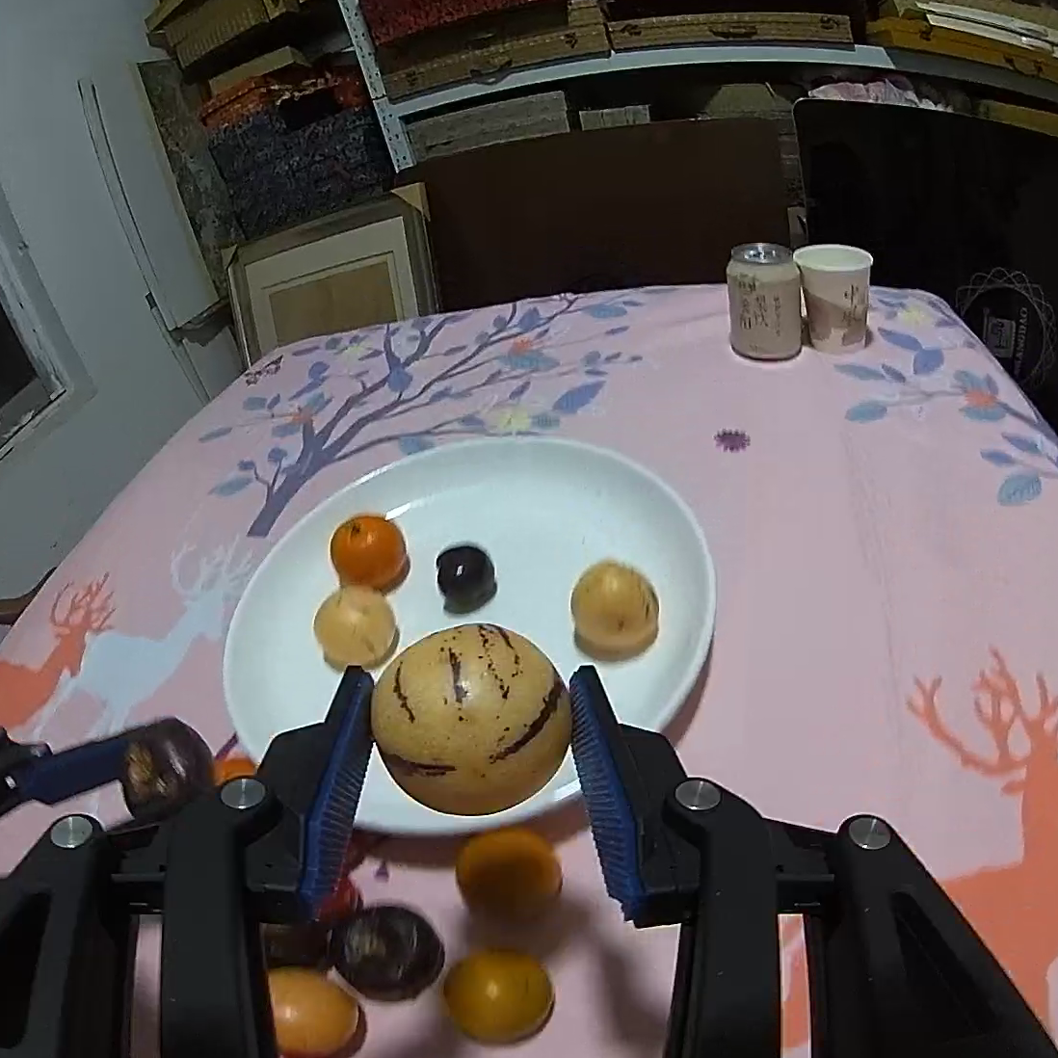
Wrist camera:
Pulled directly away from the camera, would the tan oval fruit at [471, 708] lead the way ahead of the paper cup?
Answer: no
Wiping the photo from its right edge toward its left edge, which gets reached sooner, the pale yellow fruit at [354, 621] or the paper cup?
Answer: the paper cup
Does `assert z(the paper cup) <= z(the tan oval fruit at [471, 708])` pass, with z the distance along the camera's optical axis?
Answer: no
Putting the paper cup into the spot the tan oval fruit at [471, 708] currently occupies means moving it which way in the image, left or right?
Answer: left
